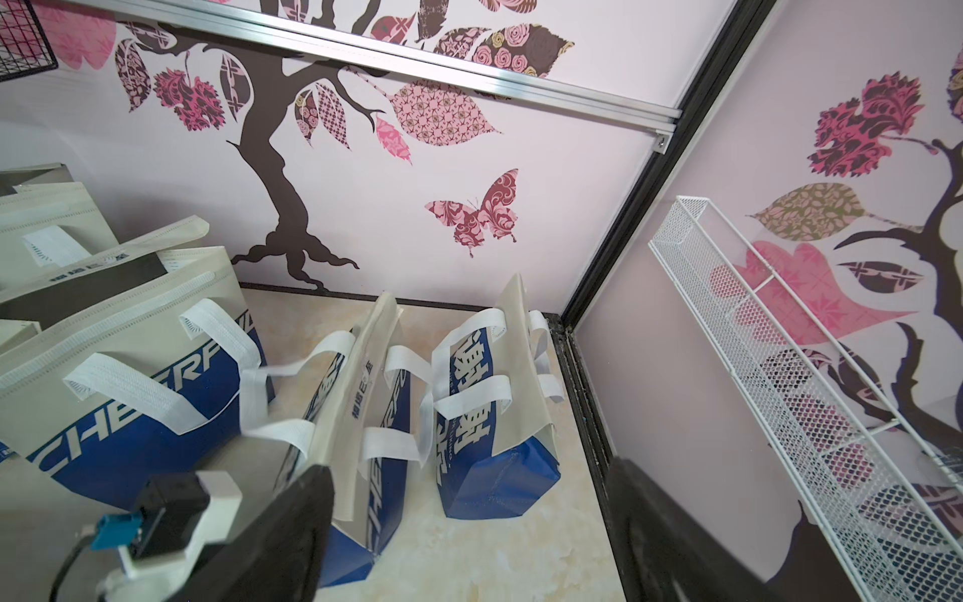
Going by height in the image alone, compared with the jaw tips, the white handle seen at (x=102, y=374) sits higher.
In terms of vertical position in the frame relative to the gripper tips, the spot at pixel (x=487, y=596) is further down.
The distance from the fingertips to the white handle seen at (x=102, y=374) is 36.4 centimetres.
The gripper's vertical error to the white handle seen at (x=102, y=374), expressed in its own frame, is 10.0 centimetres down.
